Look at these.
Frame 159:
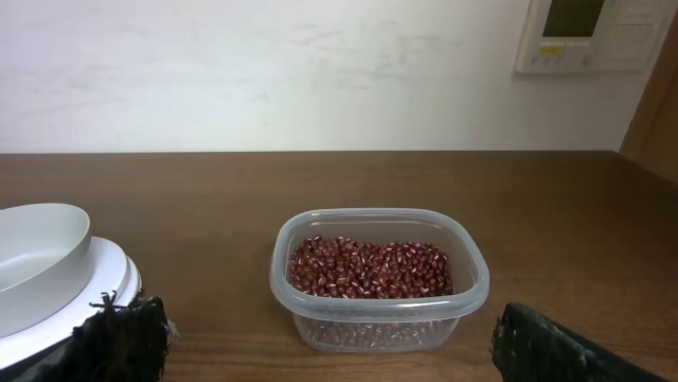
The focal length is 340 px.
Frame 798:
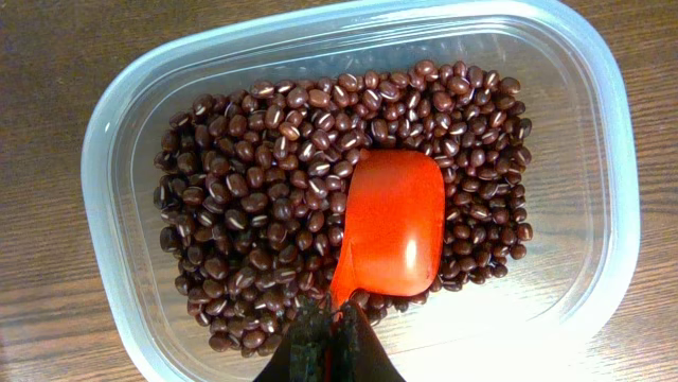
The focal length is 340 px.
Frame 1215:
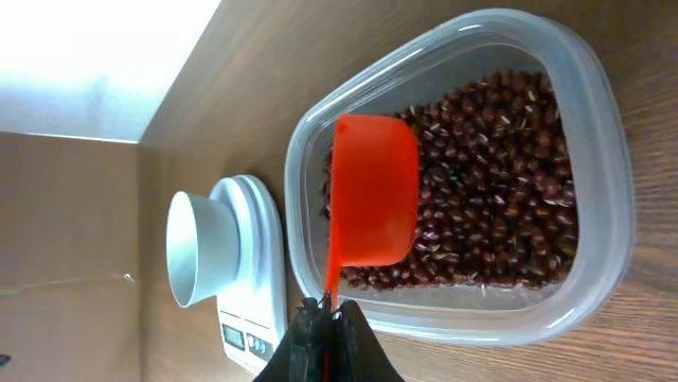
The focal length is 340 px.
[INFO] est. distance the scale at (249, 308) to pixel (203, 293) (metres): 0.057
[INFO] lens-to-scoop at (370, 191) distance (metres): 0.103
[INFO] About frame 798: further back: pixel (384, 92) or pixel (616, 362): pixel (616, 362)
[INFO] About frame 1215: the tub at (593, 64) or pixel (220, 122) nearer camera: tub at (593, 64)
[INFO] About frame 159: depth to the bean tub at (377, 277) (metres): 0.280
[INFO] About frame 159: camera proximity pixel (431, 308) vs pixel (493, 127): pixel (431, 308)
